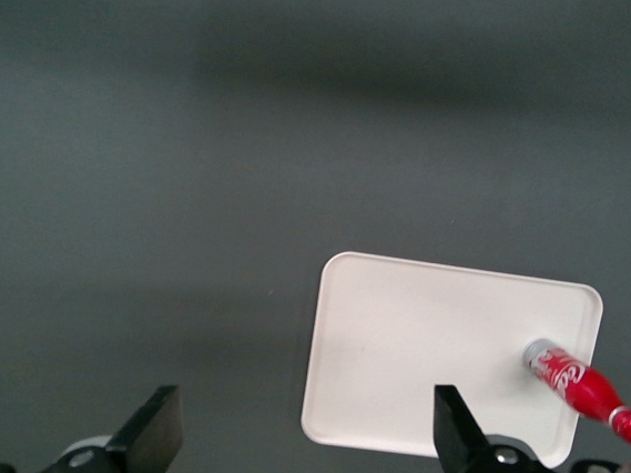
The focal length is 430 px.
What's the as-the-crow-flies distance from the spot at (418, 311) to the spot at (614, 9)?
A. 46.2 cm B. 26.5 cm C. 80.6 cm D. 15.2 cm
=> A
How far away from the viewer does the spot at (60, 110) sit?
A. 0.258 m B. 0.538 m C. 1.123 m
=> B
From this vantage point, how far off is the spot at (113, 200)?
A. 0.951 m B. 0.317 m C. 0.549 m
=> C
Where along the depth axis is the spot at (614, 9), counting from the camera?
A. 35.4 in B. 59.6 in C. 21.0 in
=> C
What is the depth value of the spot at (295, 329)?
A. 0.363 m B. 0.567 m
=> B
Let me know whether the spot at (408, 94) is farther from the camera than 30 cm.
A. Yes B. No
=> A
